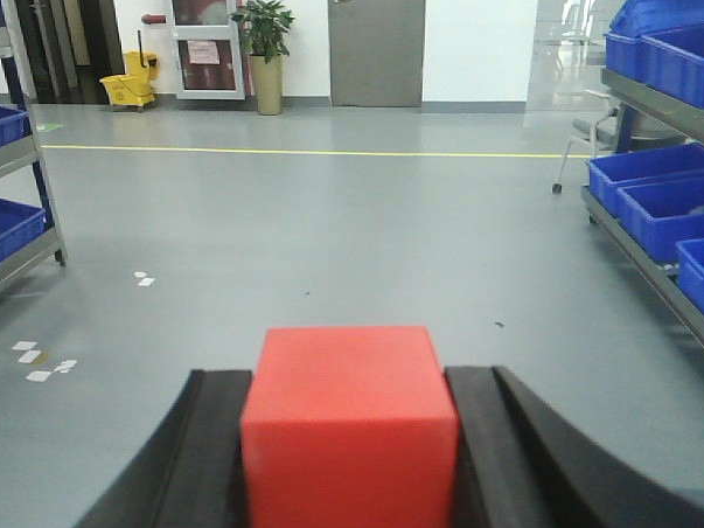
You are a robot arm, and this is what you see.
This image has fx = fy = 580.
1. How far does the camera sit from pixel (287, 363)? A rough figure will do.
Roughly 10 centimeters.
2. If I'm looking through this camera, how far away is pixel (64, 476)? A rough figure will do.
Pixel (64, 476) sits about 142 centimeters away.
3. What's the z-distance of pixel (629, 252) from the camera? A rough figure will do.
It's 208 centimeters away.
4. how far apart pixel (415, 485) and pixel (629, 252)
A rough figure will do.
About 222 centimeters apart.
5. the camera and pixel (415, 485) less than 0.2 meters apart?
Yes.
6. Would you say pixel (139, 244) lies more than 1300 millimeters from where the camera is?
Yes.
